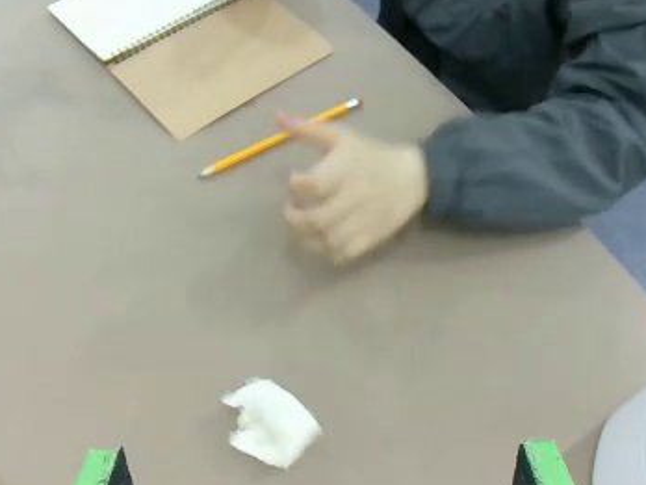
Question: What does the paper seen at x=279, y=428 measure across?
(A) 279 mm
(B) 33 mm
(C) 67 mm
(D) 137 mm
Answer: (C) 67 mm

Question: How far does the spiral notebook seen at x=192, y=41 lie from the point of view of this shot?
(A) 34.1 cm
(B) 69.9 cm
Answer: (B) 69.9 cm

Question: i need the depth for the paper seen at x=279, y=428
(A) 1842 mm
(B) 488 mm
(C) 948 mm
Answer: (B) 488 mm

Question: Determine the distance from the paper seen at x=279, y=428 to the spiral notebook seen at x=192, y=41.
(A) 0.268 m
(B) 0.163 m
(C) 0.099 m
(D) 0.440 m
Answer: (D) 0.440 m

